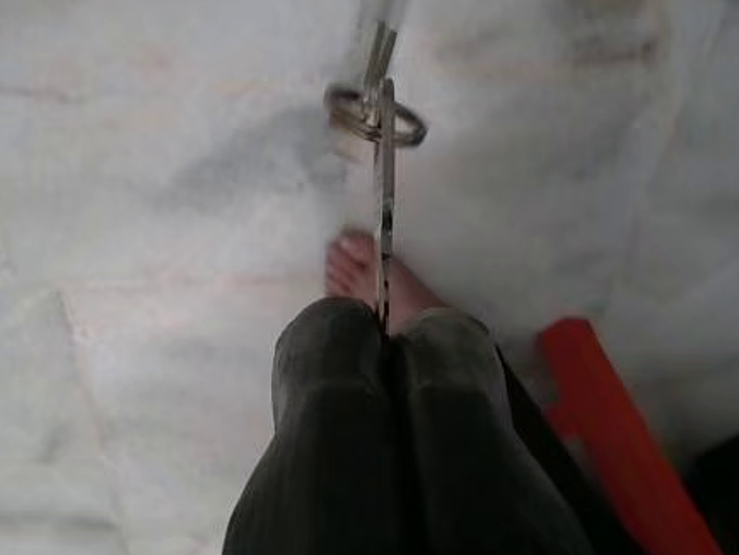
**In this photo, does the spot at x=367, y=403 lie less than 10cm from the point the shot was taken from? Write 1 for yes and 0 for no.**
1

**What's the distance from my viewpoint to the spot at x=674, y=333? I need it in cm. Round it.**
Around 84cm

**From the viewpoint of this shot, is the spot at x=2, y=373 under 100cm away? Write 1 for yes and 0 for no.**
1

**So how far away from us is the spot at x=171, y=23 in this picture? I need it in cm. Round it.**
Around 57cm

